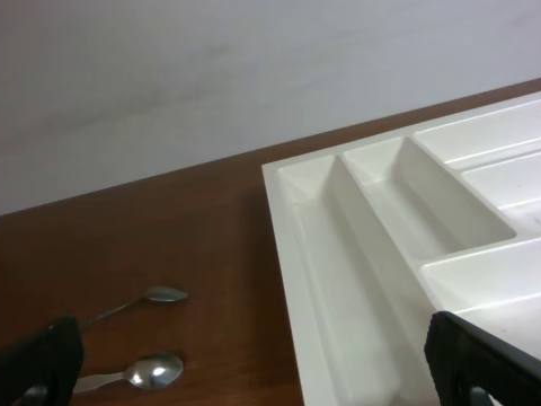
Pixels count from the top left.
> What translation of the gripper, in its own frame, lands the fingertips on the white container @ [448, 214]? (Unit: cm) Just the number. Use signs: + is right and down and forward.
18.3, 9.1, 23.9
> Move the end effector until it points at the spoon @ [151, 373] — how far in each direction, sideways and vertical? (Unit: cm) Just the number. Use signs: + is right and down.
-8.1, 16.9
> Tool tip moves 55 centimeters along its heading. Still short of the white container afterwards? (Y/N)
N
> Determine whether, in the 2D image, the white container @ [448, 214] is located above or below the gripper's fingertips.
above
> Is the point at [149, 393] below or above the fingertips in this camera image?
below
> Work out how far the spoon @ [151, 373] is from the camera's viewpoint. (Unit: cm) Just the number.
28.0
